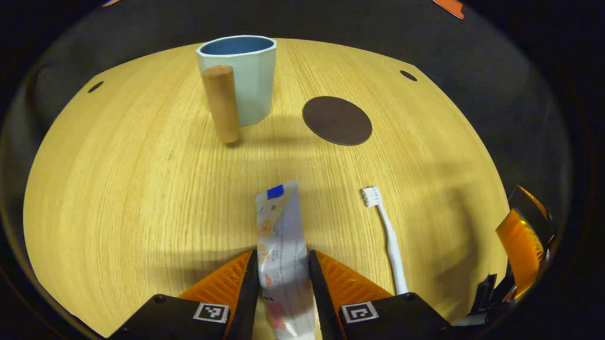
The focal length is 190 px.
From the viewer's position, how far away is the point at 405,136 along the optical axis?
26.0 centimetres

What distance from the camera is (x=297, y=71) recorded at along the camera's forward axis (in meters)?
0.299

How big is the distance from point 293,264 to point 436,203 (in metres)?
0.211

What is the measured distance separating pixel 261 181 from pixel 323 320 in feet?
0.479

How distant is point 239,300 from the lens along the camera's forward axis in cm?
7.2

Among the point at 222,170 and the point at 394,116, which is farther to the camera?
the point at 394,116

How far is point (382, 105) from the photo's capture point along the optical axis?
0.290 m

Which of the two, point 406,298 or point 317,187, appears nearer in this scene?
point 406,298

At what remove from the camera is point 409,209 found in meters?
0.197

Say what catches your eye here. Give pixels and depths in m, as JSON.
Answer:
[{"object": "pale blue cup", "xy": [251, 82], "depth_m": 0.161}, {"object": "light wooden table", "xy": [130, 188], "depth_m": 0.146}, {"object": "wooden rod handle", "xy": [222, 103], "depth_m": 0.141}, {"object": "round dark brown coaster", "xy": [337, 121], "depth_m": 0.243}, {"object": "white toothpaste tube", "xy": [284, 241], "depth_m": 0.137}, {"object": "white toothbrush", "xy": [390, 239], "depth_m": 0.167}]

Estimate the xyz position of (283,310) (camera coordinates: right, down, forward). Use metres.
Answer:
(-0.011, 0.120, 0.106)

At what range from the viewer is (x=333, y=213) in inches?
7.02

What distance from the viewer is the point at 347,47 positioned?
1.409ft

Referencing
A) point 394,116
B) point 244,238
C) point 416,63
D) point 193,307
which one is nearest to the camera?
point 193,307

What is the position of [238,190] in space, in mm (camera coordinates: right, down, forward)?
(-61, 22, 173)

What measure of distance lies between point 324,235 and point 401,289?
0.371 feet

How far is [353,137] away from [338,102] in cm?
7.5

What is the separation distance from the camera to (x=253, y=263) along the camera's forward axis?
121 millimetres
